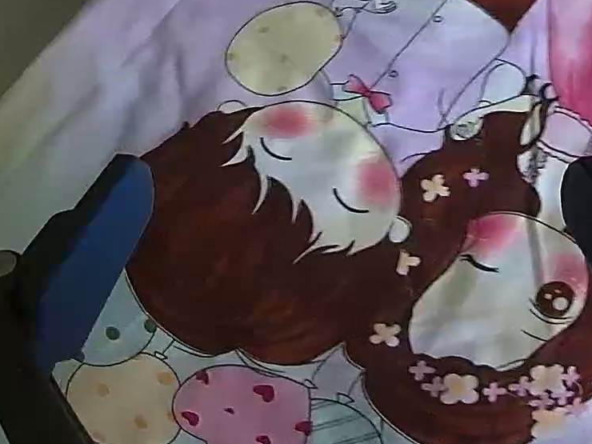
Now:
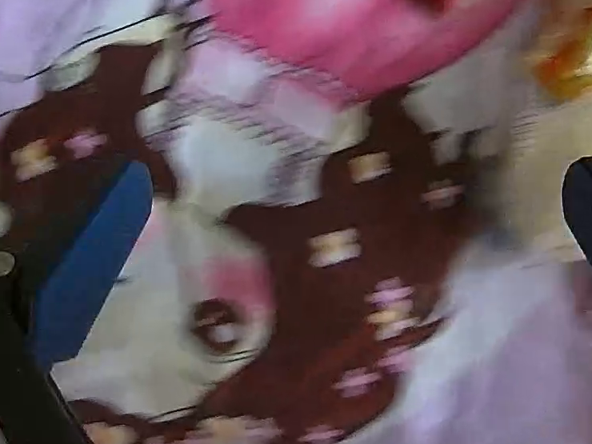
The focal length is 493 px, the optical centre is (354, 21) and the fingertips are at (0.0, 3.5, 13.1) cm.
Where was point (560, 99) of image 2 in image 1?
out of view
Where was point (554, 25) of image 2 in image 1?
out of view
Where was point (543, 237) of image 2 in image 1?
out of view
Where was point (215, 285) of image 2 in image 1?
[554, 273]
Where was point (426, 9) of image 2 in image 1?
out of view
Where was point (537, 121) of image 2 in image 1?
out of view
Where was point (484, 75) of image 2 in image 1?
out of view
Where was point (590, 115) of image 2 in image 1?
out of view
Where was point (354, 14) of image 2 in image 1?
out of view
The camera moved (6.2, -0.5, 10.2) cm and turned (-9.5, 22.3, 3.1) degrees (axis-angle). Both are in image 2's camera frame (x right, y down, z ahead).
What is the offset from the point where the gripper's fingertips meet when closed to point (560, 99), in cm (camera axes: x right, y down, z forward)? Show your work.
In image 1: out of view, so can't triangulate
Estimated depth ~ 17.5 cm
Right of the camera ~ 7.9 cm
Down from the camera ~ 3.0 cm
From the fingertips = (right, down, depth) - fingertips = (7.9, 3.0, 17.5) - (0.0, 3.5, 13.1) = (7.9, -0.5, 4.4) cm
Would closing now pinch that exact spot? no
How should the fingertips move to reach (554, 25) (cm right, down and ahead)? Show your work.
In image 1: out of view, so can't triangulate
Estimated depth ~ 20.2 cm
Right of the camera ~ 8.7 cm
Down from the camera ~ 0.2 cm
From the fingertips = (right, down, depth) - fingertips = (8.7, 0.2, 20.2) - (0.0, 3.5, 13.1) = (8.7, -3.3, 7.1) cm
Would closing now pinch that exact spot? no
